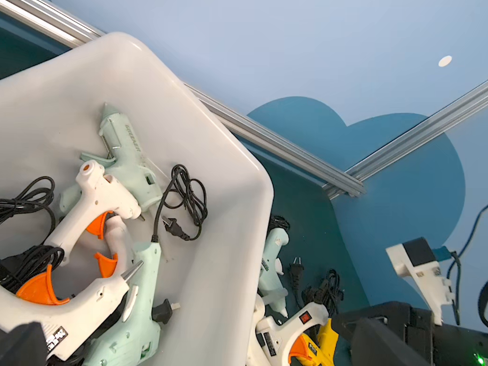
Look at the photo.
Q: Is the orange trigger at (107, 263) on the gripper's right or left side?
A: Left.
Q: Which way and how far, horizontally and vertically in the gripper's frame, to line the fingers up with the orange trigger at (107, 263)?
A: 0.100m to the left; 0.163m down.
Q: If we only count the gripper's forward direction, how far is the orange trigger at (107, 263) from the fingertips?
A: 0.180m.
